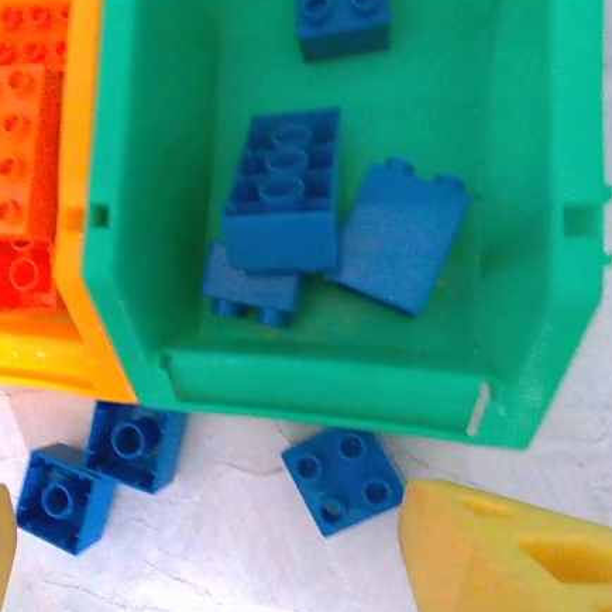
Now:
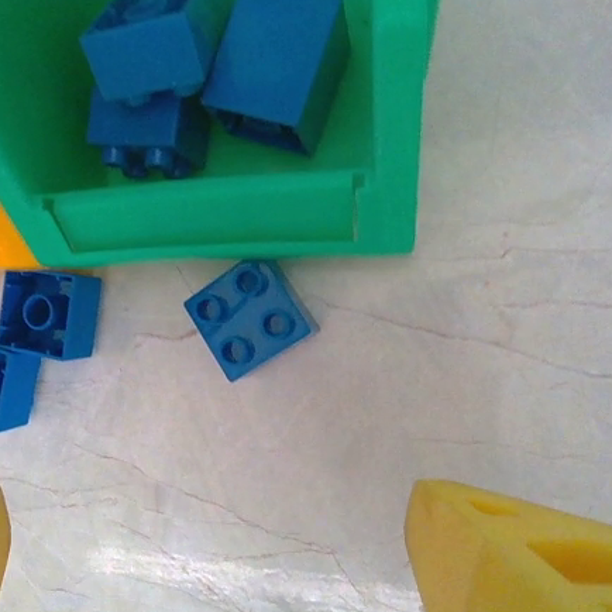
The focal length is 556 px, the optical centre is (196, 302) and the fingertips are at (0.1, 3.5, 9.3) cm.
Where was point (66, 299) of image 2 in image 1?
[159, 433]
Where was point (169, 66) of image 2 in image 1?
[305, 254]
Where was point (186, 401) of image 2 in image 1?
[267, 536]
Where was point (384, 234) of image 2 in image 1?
[502, 433]
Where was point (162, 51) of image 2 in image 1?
[301, 241]
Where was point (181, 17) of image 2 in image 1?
[328, 217]
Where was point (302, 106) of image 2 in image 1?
[425, 295]
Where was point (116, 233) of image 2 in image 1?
[227, 392]
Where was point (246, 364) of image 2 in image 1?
[341, 523]
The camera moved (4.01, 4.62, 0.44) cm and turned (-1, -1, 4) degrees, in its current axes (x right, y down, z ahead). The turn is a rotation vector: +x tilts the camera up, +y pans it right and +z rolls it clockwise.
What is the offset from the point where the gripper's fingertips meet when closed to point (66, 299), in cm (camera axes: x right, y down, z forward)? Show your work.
Same point in image 1: (159, 433)
Lens distortion: small
With the camera's turn undone = (159, 433) rotated by (1, 1, -4) degrees = (178, 425)
Parallax in y = 425 − 299 = 126 px
Pixels from centre = 425 − 302 = 123 px
Depth = (focal length × move down − pixels from centre × move ahead) / parallax = (556 × 4.62 − 123 × 0.44) / 126 = (2568.72 − 54.12) / 126 = 2514.6 / 126 = 20.0 cm
Right of the camera = (x − centre x) × depth / focal length = (66 − 196) × 20.0 / 556 = -4.7 cm
Down from the camera = (y − centre y) × depth / focal length = (299 − 302) × 20.0 / 556 = -0.1 cm
Offset = (right, down, depth) − fingertips = (-4.7, -0.1, 20.0) − (0.1, 3.5, 9.3) = (-4.8, -3.6, 10.7) cm
Between the fingers? no
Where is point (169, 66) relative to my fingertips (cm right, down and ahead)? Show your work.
Same point in image 1: (305, 254)
Lens distortion: small
With the camera's turn undone = (305, 254) rotated by (1, 1, -4) degrees = (311, 236)
Parallax in y = 236 − 66 = 170 px
Pixels from centre = 236 − 302 = -66 px
Depth = (focal length × move down − pixels from centre × move ahead) / parallax = (556 × 4.62 − (-66) × 0.44) / 170 = (2568.72 − (-29.04)) / 170 = 2597.76 / 170 = 15.3 cm
Right of the camera = (x − centre x) × depth / focal length = (169 − 196) × 15.3 / 556 = -0.7 cm
Down from the camera = (y − centre y) × depth / focal length = (66 − 302) × 15.3 / 556 = -6.5 cm
Offset = (right, down, depth) − fingertips = (-0.7, -6.5, 15.3) − (0.1, 3.5, 9.3) = (-0.8, -10.0, 6.0) cm
Between the fingers? no
